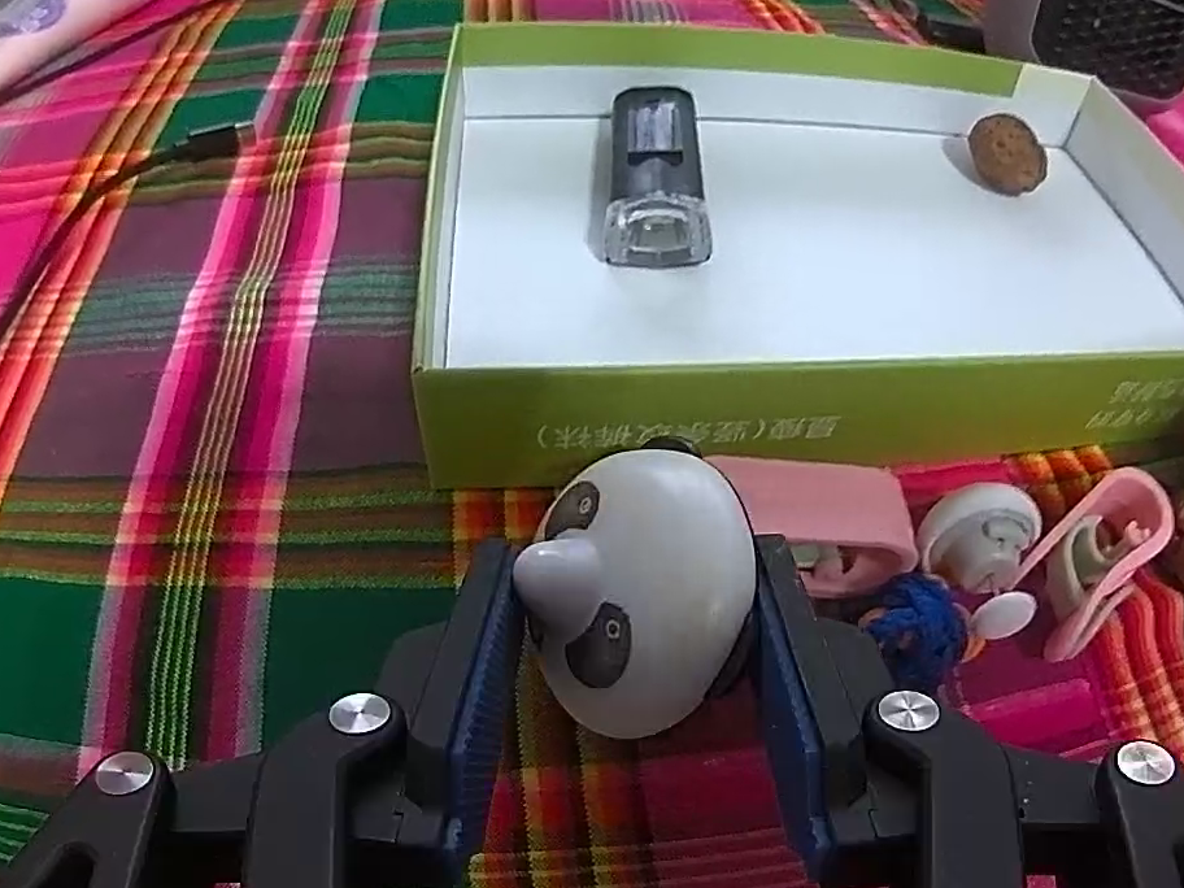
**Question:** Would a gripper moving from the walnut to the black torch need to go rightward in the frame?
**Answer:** no

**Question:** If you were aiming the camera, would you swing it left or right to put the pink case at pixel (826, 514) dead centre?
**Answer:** right

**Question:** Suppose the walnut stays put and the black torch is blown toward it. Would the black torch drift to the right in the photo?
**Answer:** yes

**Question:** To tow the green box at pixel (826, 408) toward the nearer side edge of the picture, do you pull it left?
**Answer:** no

